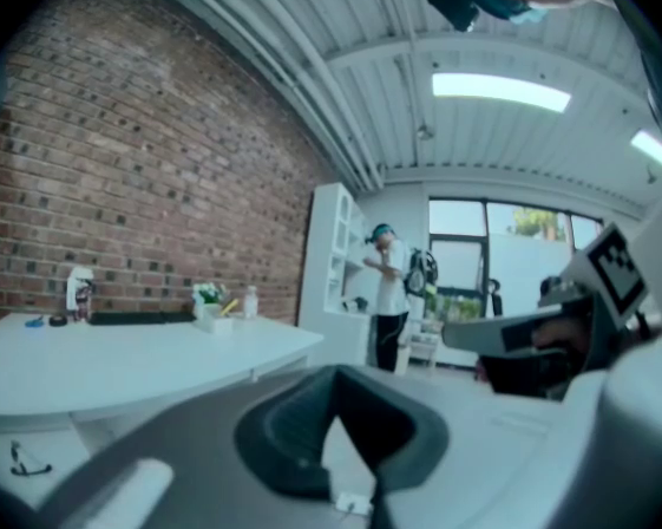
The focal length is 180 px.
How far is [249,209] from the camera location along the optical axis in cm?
109.2

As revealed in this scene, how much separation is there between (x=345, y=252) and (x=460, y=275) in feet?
6.062

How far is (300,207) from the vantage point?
1571 millimetres

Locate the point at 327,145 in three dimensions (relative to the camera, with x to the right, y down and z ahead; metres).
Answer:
(-0.042, -1.370, 1.869)

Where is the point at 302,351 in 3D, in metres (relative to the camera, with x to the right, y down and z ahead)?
(-0.108, 0.328, 0.623)

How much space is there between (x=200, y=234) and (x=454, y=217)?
304.7 centimetres

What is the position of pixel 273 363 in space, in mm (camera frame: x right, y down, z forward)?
(-181, 303, 488)

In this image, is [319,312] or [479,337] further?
[319,312]

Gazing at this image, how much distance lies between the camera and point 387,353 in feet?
4.252

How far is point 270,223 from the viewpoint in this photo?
4.160 ft

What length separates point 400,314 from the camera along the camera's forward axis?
1.280m

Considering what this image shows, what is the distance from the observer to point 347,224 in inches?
68.08

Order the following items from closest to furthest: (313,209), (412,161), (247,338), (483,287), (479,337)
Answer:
(479,337), (247,338), (313,209), (483,287), (412,161)

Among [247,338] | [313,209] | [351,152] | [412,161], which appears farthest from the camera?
[412,161]

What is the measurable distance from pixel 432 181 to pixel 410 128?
916 mm

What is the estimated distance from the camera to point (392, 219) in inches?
100.59

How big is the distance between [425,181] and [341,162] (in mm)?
1318

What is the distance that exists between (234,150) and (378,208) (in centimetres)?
218.6

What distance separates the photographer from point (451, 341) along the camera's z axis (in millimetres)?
127

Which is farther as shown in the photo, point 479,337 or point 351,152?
point 351,152

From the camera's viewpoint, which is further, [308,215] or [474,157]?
[474,157]

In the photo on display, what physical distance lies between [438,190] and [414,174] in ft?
1.440

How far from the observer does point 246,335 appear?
634 mm
